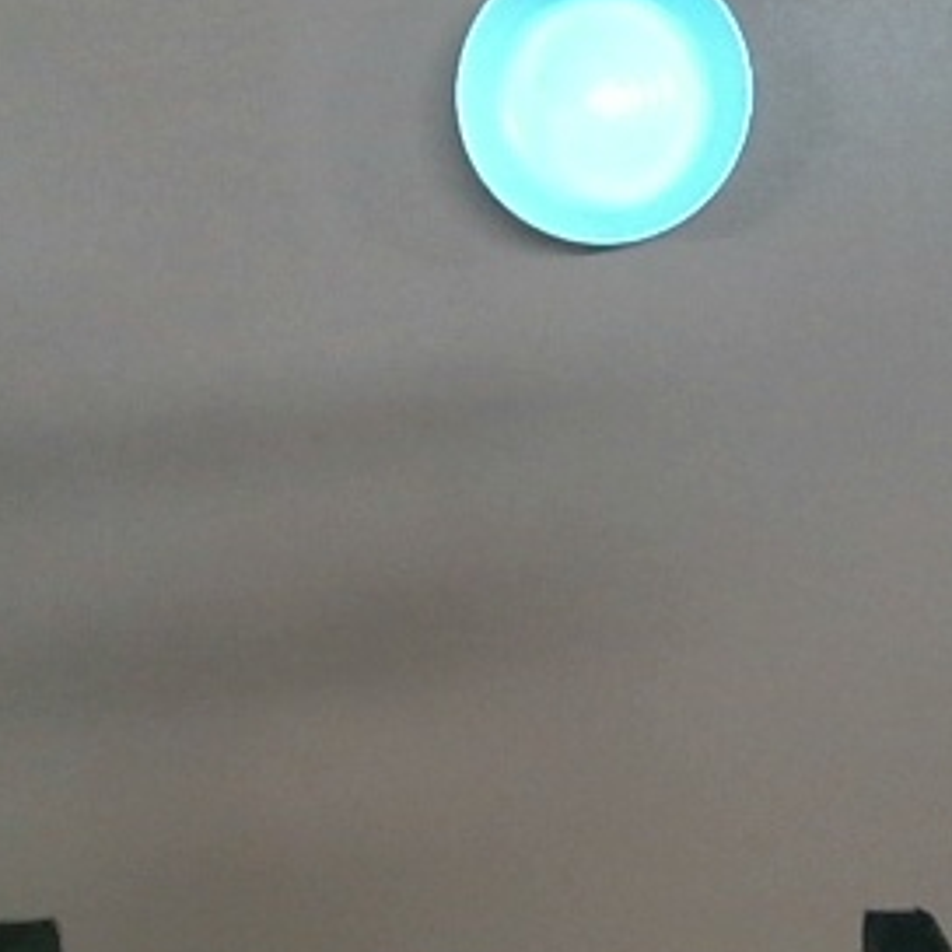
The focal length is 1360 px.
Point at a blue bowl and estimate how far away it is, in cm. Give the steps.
Pixel: (603, 89)
Edges: (456, 92), (750, 92)
Apparent size = 750 − 456 = 294 px
True size ≈ 12.4 cm
Depth = focal length × true size ÷ apparent size = 1360 × 12.4 ÷ 294 = 57.4 cm
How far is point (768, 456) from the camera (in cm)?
61.3
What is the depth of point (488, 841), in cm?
65.3
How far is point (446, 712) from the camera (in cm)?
64.2
